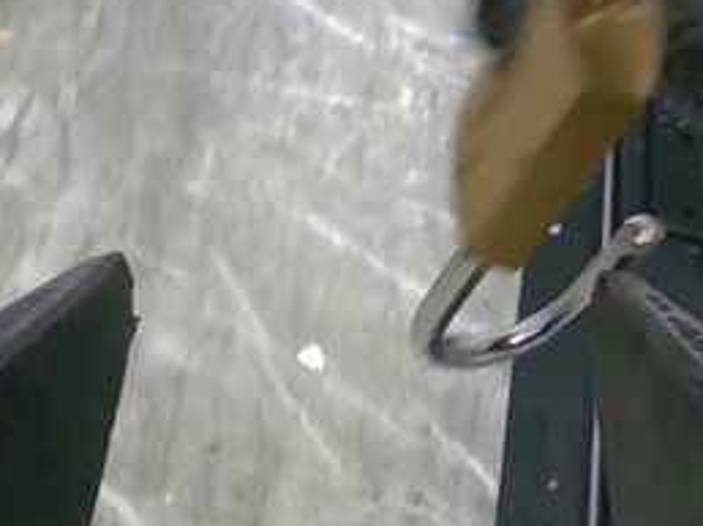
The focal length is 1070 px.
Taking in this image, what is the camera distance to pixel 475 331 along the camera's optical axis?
398 millimetres

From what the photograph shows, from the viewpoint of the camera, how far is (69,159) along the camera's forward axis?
0.403 m

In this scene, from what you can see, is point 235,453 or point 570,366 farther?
point 570,366

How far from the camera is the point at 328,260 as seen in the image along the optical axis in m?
0.403

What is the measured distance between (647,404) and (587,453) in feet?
0.935

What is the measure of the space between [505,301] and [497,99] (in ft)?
0.955

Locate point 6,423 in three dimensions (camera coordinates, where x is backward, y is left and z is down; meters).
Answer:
(-0.106, 0.033, 0.015)

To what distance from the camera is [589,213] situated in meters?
0.441

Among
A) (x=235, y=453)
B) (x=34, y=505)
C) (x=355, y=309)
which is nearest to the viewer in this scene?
(x=34, y=505)

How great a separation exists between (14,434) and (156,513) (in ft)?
0.814

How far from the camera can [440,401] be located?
38.4cm

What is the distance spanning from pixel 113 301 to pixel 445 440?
250 millimetres

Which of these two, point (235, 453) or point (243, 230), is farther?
point (243, 230)

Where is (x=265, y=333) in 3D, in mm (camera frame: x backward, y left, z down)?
(-384, 30, 24)

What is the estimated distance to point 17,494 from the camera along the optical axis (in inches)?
4.33

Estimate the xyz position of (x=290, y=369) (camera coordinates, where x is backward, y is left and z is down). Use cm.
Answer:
(-37.9, 2.1, 3.6)

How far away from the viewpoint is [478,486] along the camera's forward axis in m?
0.371

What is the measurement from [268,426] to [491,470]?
79mm

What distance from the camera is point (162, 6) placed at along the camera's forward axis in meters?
0.448

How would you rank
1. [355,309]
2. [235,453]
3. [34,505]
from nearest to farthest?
[34,505] → [235,453] → [355,309]

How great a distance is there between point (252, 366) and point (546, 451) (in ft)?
0.357

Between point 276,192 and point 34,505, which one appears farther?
point 276,192

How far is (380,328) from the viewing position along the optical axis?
39.3cm
